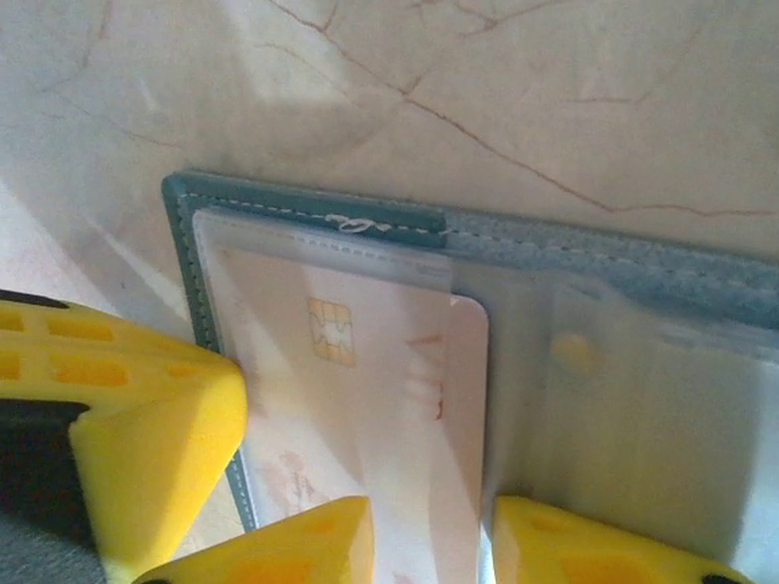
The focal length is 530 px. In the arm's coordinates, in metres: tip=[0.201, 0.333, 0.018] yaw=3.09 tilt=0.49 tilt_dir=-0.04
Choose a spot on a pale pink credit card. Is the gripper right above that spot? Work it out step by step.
Pale pink credit card: at (391, 391)
Spot straight below the gripper: (441, 508)
Error right in the image ≈ -0.009 m
Error up in the image ≈ 0.023 m
Image right, in the arm's axes = (cos(yaw), sin(yaw)) = (cos(3.09), sin(3.09)) = (-0.999, 0.052)
Image up, in the arm's axes = (-sin(yaw), cos(yaw)) = (-0.052, -0.999)
Move = error right × image right + error up × image up = -0.009 × (-0.999, 0.052) + 0.023 × (-0.052, -0.999) = (0.008, -0.023) m
Target = tip + move = (0.201, 0.333) + (0.008, -0.023) = (0.209, 0.310) m
Distance to move = √(0.008² + (-0.023)²) = 0.024 m
Lined up (within 0.02 m)? 0.024 ≥ 0.02, so no
